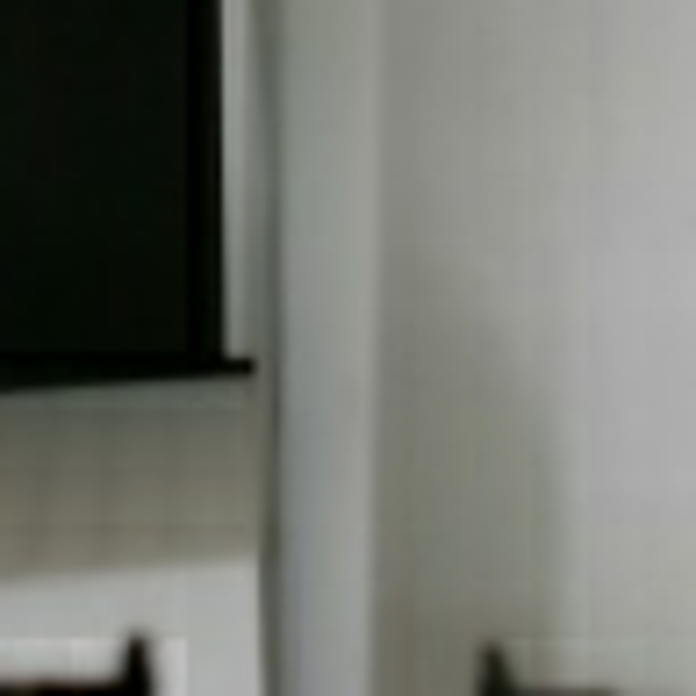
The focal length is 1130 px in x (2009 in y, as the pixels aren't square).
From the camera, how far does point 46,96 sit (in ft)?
0.568

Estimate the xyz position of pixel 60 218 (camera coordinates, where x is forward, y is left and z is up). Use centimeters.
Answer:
(17.9, 4.6, 1.2)

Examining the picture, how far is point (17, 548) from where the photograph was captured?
16.6 centimetres

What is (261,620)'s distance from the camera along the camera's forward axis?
0.155m

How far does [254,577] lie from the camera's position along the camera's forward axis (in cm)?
16.6

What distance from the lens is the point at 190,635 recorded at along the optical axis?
0.167 meters

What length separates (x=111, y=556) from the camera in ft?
0.545

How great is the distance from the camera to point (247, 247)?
0.184 meters

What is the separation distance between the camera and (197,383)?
0.189 metres

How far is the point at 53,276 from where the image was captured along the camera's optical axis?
0.596 feet
